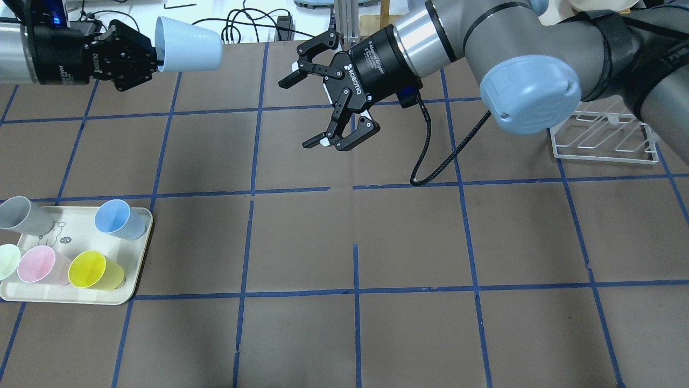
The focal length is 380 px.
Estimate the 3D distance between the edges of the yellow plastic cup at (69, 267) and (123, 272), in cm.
9.8
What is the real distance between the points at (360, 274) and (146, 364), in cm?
46.3
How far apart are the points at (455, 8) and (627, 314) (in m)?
0.708
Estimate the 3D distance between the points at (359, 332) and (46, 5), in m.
0.723
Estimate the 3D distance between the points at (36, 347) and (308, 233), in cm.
60.0
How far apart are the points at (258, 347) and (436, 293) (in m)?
0.375
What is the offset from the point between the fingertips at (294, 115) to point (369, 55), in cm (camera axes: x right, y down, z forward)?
9.8, -5.0, -8.7
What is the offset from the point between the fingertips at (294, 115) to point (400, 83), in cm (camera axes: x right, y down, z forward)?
13.6, -2.1, -7.5
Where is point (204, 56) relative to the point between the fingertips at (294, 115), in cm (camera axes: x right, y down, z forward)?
-13.8, -9.4, 3.3
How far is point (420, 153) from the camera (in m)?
0.913
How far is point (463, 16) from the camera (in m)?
0.391
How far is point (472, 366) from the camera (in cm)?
71.5
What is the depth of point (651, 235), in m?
0.802
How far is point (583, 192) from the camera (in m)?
0.847
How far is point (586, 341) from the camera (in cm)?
72.3
